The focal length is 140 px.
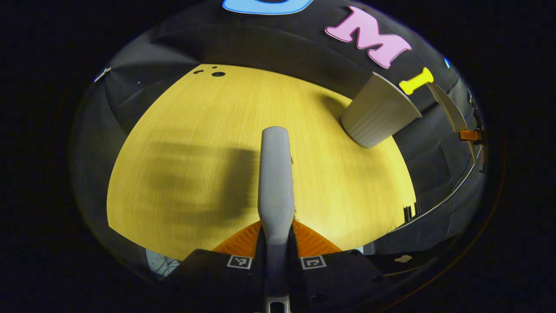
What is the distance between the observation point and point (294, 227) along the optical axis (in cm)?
12.4

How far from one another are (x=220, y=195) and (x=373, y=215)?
0.379 metres

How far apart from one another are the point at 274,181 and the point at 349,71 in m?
0.644

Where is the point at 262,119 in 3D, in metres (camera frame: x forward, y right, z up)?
(0.344, -0.039, 0.116)

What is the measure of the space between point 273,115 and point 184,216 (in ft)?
1.113

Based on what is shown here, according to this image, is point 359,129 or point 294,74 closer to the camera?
point 359,129

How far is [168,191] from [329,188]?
329 millimetres

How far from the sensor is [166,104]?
28.1 centimetres

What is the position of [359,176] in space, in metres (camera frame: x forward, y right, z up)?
(0.339, 0.232, -0.057)

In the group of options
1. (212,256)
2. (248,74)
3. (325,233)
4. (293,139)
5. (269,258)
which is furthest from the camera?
(248,74)

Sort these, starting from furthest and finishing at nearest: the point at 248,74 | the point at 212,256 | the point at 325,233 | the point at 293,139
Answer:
the point at 248,74 → the point at 293,139 → the point at 325,233 → the point at 212,256

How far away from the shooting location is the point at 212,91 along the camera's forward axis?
1.167 ft

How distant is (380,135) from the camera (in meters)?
0.342

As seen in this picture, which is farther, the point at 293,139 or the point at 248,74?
the point at 248,74

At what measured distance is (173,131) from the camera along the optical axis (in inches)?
9.82

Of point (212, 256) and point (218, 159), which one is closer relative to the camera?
point (212, 256)

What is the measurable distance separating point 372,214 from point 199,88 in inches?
26.35

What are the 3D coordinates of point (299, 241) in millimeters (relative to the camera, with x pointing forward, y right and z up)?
(98, 19, -79)

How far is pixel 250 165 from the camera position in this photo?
266mm

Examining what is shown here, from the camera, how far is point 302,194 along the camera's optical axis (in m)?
0.264

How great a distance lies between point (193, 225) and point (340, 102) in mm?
718

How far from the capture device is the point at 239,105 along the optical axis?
349 mm

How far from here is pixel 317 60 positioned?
0.422 m
